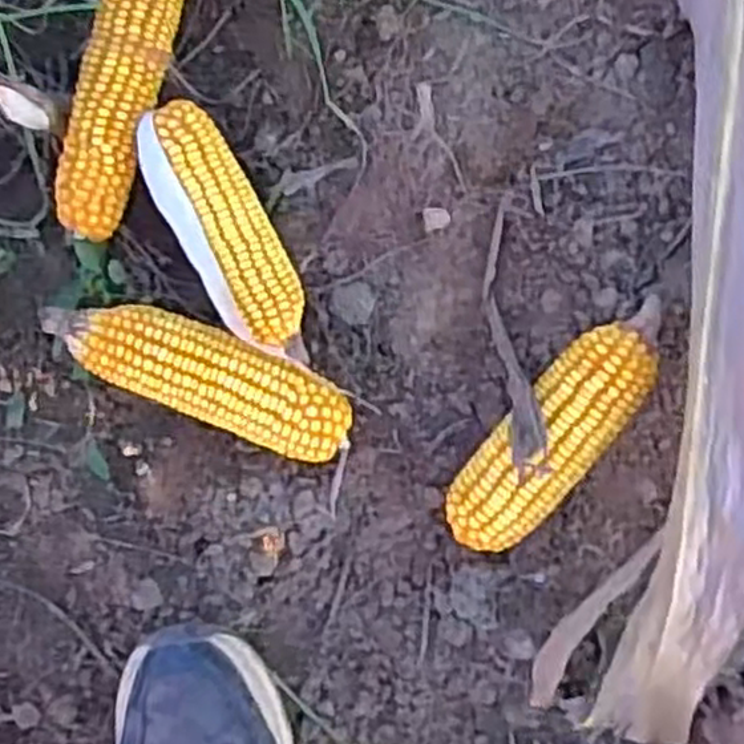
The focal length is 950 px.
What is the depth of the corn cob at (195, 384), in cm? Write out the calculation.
Endpoints: (42, 310), (349, 438)
Actual size ≈ 19.8 cm
Size in pixels = sqrt((349 - 42)^2 + (438 - 310)^2) = 333 px
Depth = focal length * actual size / size in pixels = 950 * 19.8 / 333 = 56.5 cm
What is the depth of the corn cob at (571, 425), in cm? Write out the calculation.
Endpoints: (661, 305), (457, 543)
Actual size ≈ 17.7 cm
Size in pixels = sqrt((661 - 457)^2 + (543 - 305)^2) = 313 px
Depth = focal length * actual size / size in pixels = 950 * 17.7 / 313 = 53.7 cm
